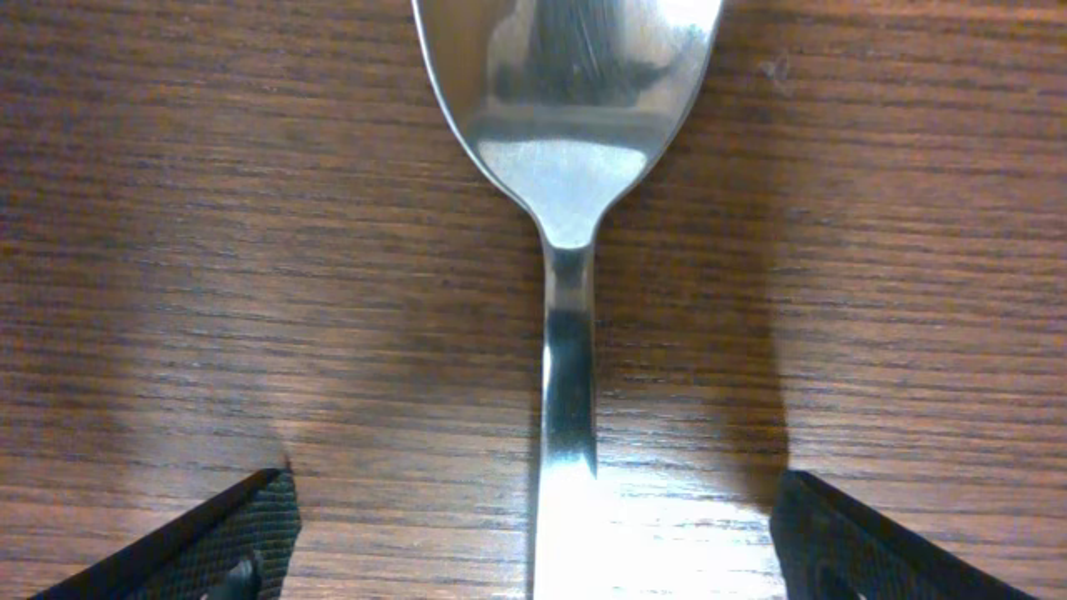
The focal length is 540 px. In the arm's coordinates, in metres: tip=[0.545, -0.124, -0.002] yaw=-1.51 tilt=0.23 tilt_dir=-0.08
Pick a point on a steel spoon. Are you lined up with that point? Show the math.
Steel spoon: at (569, 75)
Where the gripper would land: (526, 480)
Error right in the image ≈ 0.005 m
Error up in the image ≈ 0.069 m
Image right, in the arm's axes = (cos(yaw), sin(yaw)) = (cos(-1.51), sin(-1.51)) = (0.061, -0.998)
Image up, in the arm's axes = (-sin(yaw), cos(yaw)) = (0.998, 0.061)
Move = error right * image right + error up * image up = 0.005 * (0.061, -0.998) + 0.069 * (0.998, 0.061) = (0.069, -0.001) m
Target = tip + move = (0.545, -0.124) + (0.069, -0.001) = (0.614, -0.125) m
Length of the move = sqrt(0.069^2 + (-0.001)^2) = 0.069 m
Lined up (within 0.02 m)? 0.069 >= 0.02, so no
